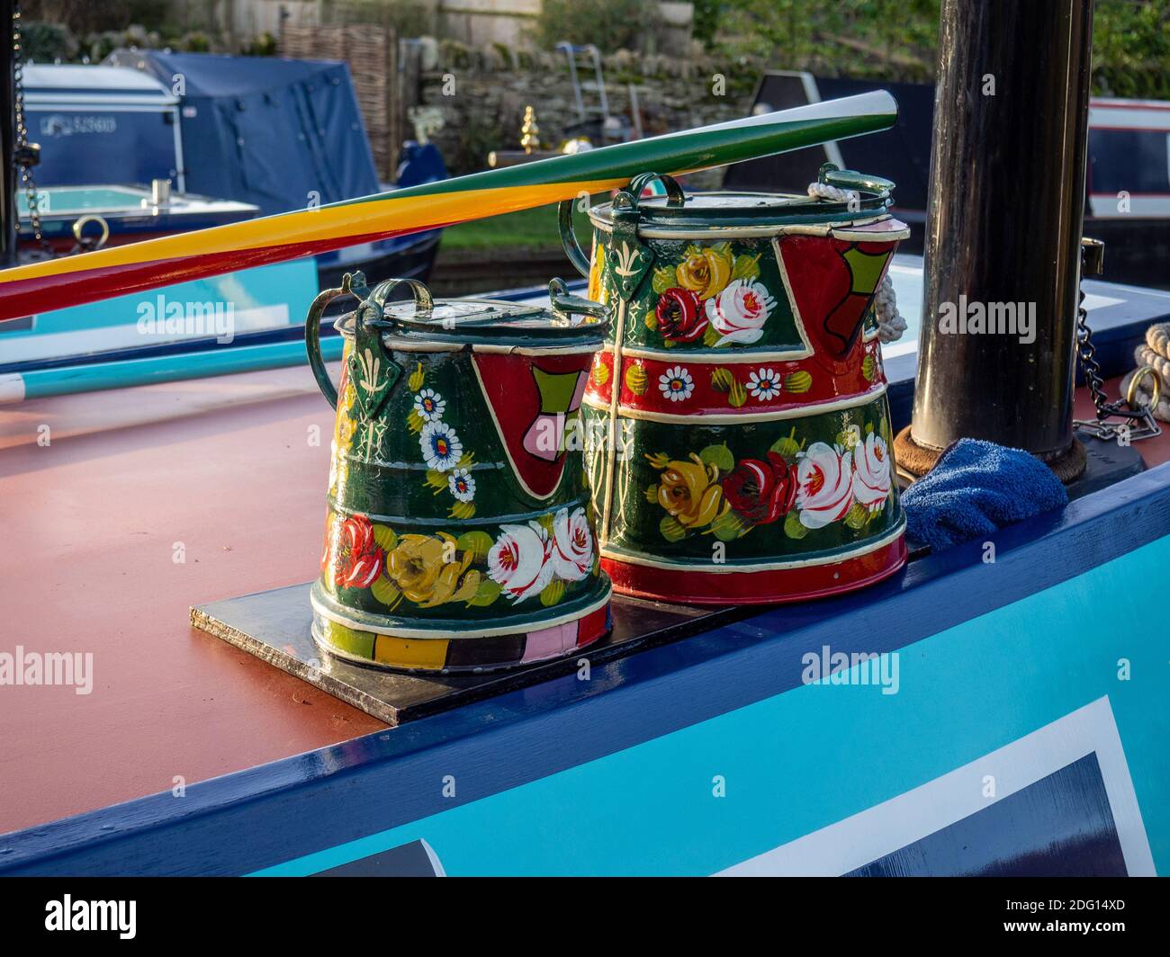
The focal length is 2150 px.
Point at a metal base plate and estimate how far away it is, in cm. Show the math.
Pixel: (420, 695)
Endpoints: (195, 625), (748, 611)
Apparent span = √((748 - 195)² + (625 - 611)²) = 553 px
Physical span ≈ 45.1 cm
Depth = focal length × physical span / apparent span = 2150 × 45.1 / 553 = 175.3 cm
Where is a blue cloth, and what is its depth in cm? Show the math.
Pixel: (978, 493)
Endpoints: (905, 513), (1054, 475)
Apparent span = √((1054 - 905)² + (513 - 475)²) = 154 px
Physical span ≈ 14.7 cm
Depth = focal length × physical span / apparent span = 2150 × 14.7 / 154 = 205.2 cm
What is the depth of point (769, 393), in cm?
178.3
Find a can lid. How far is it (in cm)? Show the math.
Pixel: (490, 319)
Endpoints: (339, 319), (607, 322)
Apparent span = √((607 - 339)² + (322 - 319)²) = 268 px
Physical span ≈ 20.6 cm
Depth = focal length × physical span / apparent span = 2150 × 20.6 / 268 = 165.3 cm
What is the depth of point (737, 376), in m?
1.782
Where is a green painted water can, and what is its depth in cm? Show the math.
Pixel: (743, 393)
Endpoints: (740, 193), (747, 600)
Apparent span = √((747 - 740)² + (600 - 193)²) = 407 px
Physical span ≈ 34.1 cm
Depth = focal length × physical span / apparent span = 2150 × 34.1 / 407 = 180.1 cm
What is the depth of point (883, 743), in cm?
190.6
